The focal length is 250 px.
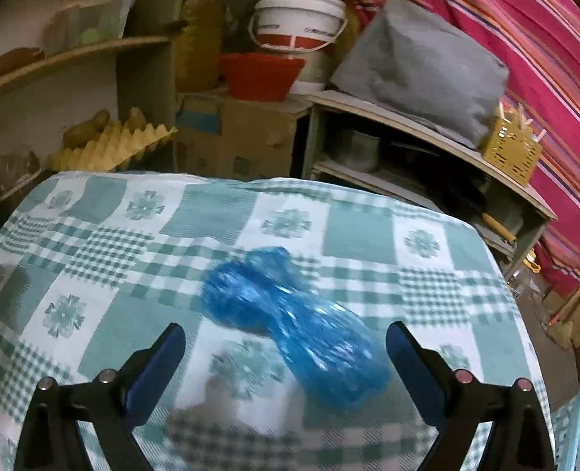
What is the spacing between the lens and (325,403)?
0.131m

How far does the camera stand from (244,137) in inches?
21.73

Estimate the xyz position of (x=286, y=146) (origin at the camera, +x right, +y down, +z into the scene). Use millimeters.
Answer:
(-6, -188, 515)

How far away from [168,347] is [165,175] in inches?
9.59

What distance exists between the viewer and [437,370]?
66mm

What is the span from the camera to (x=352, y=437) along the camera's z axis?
0.374 ft

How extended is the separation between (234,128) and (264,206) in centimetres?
37.7

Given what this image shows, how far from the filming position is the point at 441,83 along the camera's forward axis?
0.474m

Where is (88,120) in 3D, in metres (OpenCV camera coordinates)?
(-0.547, -0.329, 0.476)

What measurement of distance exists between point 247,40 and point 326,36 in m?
0.265

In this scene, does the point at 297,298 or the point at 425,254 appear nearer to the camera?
the point at 297,298

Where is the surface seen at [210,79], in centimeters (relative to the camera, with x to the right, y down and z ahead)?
(-24.6, -50.1, 66.7)

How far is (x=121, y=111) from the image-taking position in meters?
0.601

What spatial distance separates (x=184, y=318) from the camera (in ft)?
0.532

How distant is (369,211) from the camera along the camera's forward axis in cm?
28.6

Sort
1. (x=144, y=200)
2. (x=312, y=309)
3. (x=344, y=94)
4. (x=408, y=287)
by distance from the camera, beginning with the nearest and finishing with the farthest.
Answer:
(x=312, y=309) → (x=408, y=287) → (x=144, y=200) → (x=344, y=94)

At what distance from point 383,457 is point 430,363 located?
9.8 cm

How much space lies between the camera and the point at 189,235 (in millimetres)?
225

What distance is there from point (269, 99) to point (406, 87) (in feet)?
1.217

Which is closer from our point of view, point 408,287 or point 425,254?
point 408,287

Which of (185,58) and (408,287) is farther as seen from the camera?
(185,58)

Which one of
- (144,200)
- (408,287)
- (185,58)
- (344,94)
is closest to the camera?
(408,287)

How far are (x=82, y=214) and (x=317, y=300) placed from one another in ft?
0.916
